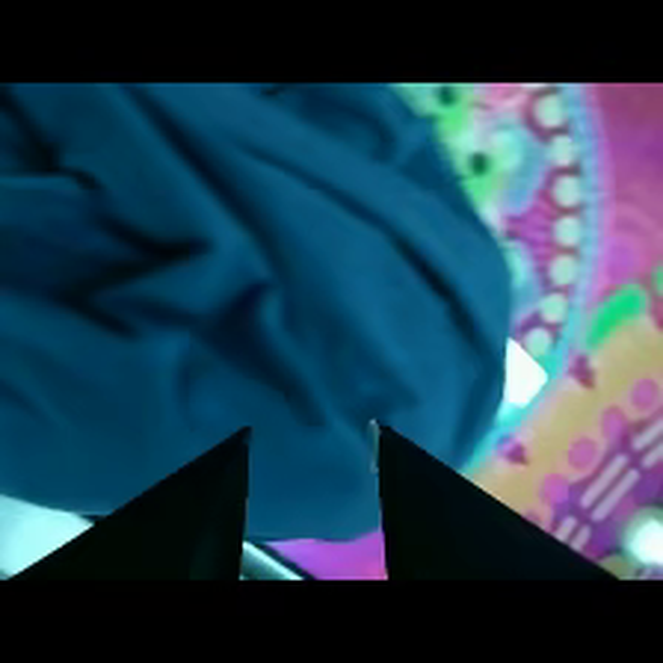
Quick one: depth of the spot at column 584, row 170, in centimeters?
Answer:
34.4cm.
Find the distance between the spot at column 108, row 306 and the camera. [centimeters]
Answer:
23.6cm.
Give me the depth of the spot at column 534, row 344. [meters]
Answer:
0.355m.
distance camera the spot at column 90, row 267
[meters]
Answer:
0.240m.
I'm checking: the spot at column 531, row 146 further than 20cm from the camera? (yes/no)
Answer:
Yes.
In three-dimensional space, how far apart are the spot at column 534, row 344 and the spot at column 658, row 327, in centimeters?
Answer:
7.6cm.
